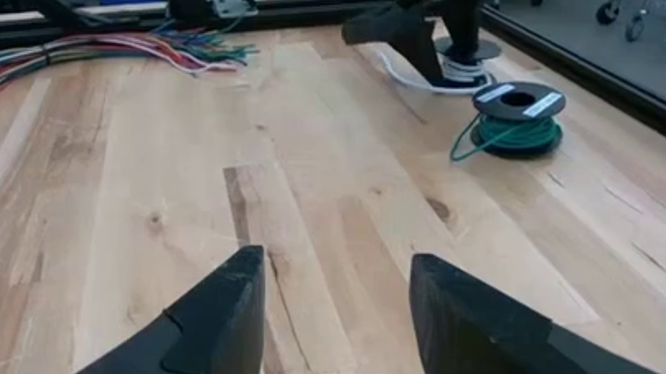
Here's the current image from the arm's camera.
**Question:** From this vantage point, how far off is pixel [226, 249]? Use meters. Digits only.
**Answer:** 0.322

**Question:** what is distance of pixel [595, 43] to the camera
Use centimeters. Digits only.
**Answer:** 297.0

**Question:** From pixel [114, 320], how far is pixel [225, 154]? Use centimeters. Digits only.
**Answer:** 17.8

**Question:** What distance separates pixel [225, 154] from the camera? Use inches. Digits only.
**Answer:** 16.5

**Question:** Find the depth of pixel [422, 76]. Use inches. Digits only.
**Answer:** 21.8

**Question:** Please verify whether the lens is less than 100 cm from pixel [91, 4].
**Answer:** no

